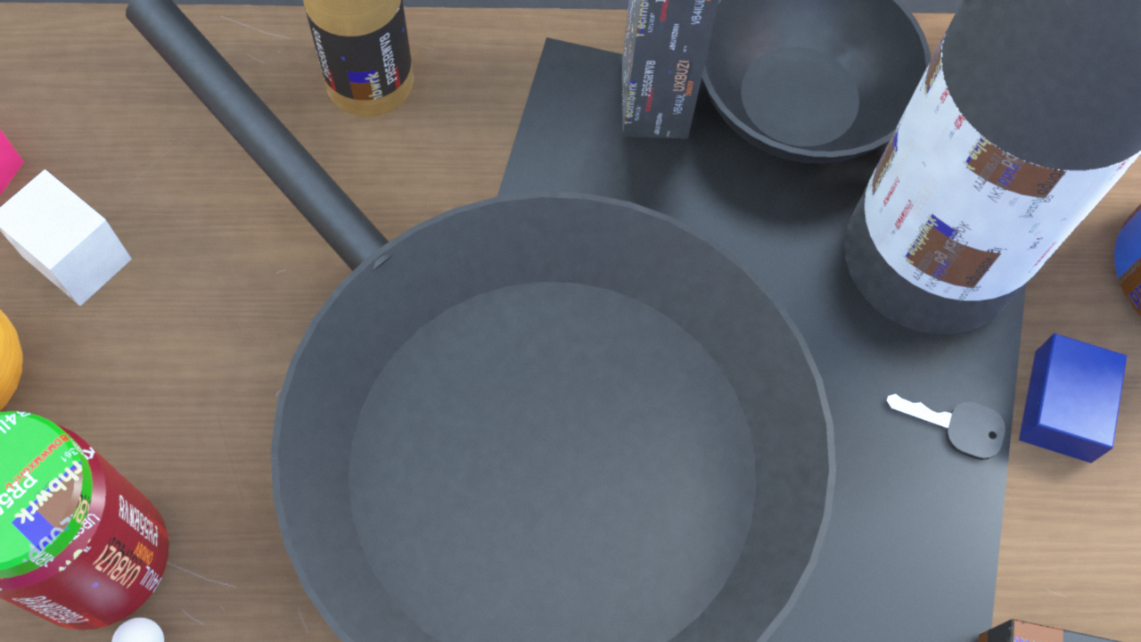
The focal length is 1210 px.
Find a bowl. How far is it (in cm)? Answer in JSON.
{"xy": [815, 74], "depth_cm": 64.3}
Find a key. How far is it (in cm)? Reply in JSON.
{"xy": [960, 425], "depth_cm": 56.6}
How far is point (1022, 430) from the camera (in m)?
0.565
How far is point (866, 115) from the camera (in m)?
0.629
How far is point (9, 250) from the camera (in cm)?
59.1
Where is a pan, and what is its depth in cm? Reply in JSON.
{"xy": [532, 414], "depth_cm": 56.1}
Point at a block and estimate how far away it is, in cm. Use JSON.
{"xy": [62, 237], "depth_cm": 55.0}
